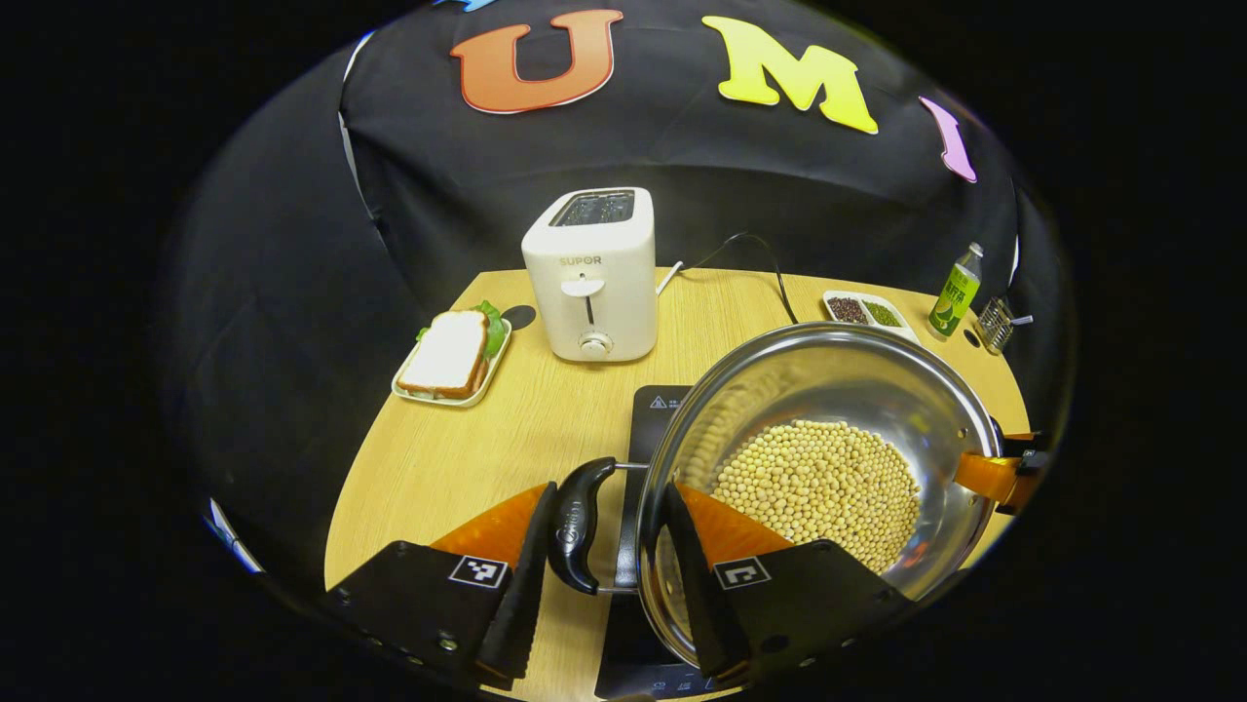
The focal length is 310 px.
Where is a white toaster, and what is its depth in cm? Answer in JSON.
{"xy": [586, 245], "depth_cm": 24.0}
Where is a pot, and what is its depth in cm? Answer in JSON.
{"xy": [820, 371], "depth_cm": 19.1}
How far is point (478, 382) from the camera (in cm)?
30.1
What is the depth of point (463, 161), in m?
0.399
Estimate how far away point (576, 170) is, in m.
0.428
